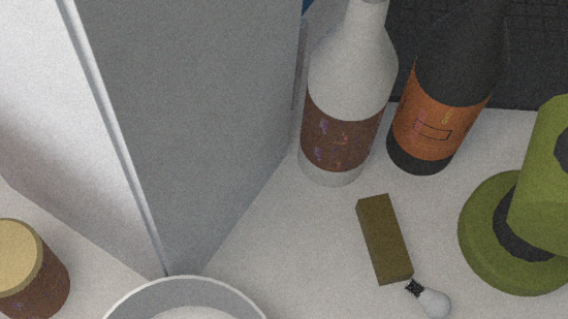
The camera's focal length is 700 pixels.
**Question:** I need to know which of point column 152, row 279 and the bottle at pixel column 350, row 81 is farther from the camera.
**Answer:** Point column 152, row 279 is deeper.

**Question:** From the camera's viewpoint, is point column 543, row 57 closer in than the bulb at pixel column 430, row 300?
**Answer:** no

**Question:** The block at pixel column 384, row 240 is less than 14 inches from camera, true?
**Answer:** no

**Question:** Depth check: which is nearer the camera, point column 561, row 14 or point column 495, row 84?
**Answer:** That's point column 495, row 84.

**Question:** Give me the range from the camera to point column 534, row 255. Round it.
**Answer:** 27 inches.

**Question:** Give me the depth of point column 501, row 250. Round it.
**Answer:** Looks like 28 inches.

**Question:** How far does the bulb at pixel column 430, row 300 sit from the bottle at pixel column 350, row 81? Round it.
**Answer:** 10 inches or so.

